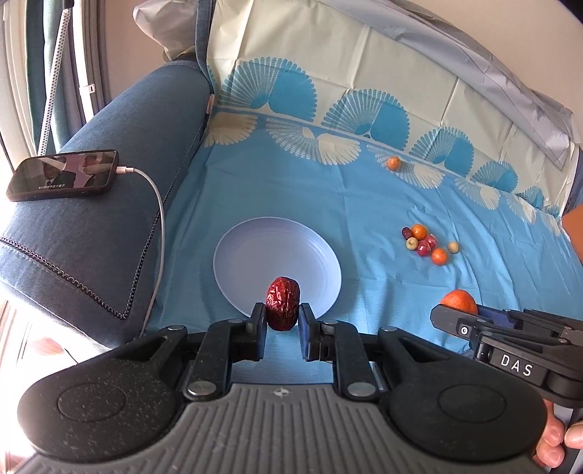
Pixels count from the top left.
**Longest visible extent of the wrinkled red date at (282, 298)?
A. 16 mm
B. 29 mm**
B

